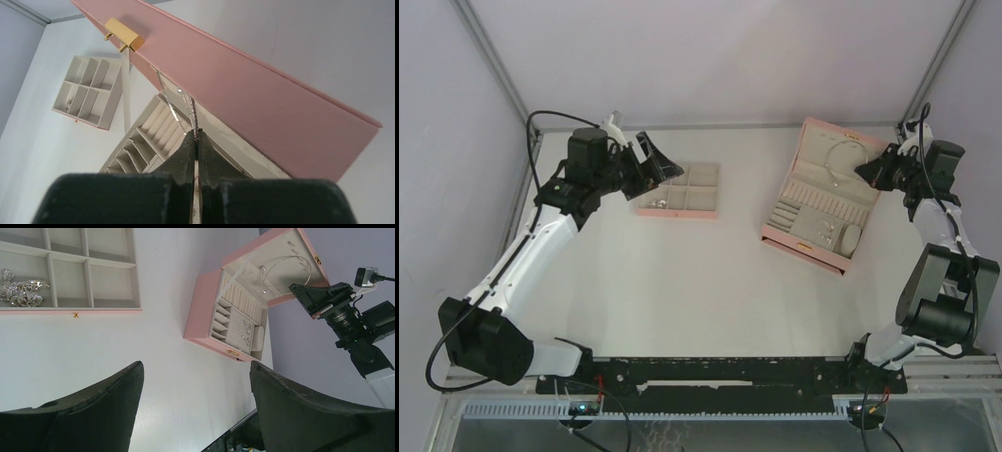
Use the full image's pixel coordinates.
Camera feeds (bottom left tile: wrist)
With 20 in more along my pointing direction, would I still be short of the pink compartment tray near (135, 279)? No
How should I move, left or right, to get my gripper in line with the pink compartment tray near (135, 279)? Left
